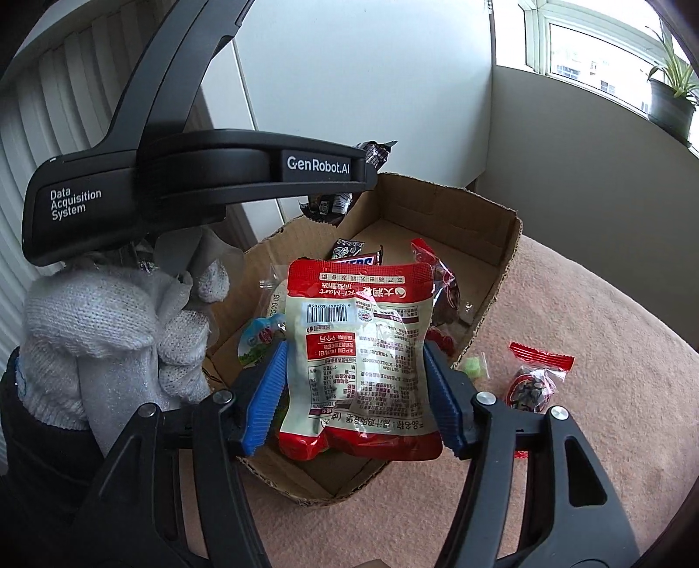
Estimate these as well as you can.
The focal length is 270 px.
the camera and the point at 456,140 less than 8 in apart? no
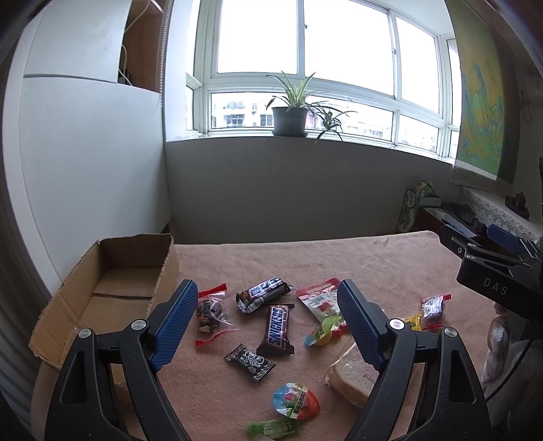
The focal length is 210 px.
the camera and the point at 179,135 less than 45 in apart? yes
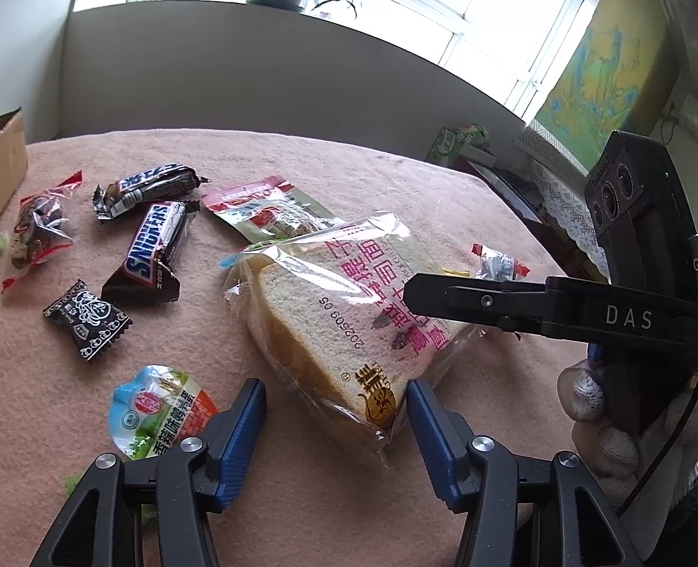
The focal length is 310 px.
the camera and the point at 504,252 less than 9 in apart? no
